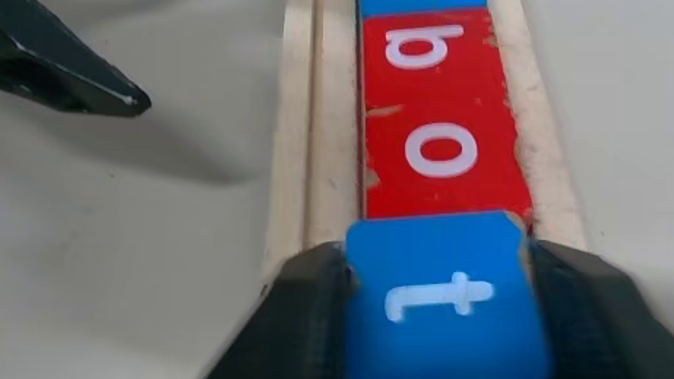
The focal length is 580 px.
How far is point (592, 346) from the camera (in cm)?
7.0
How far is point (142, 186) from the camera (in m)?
0.13
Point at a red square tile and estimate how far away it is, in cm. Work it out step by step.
Pixel: (439, 157)
Opposite edges: (366, 161), (516, 161)
Apparent span = 516 - 366 = 150 px
True span ≈ 2.9 cm
Distance = focal length × true span / apparent span = 580 × 2.9 / 150 = 11.2 cm
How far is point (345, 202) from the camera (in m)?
0.12
